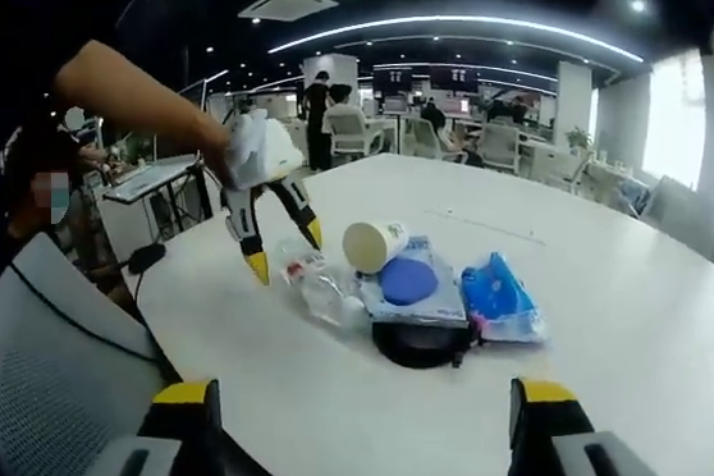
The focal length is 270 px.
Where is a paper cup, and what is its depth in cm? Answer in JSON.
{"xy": [371, 246], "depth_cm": 35.1}
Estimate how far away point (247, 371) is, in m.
0.254
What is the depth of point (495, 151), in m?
2.675
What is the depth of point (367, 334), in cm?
30.3
